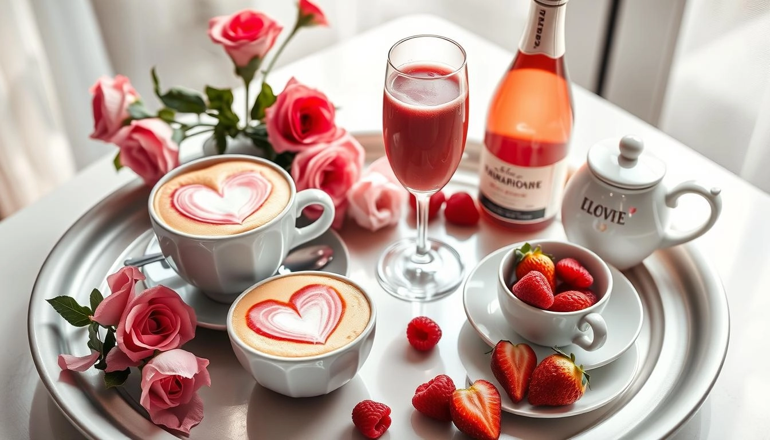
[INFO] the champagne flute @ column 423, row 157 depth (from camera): 76.0 cm
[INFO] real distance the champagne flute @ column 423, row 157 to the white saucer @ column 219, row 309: 17.4 cm
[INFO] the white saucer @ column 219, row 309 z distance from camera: 75.8 cm
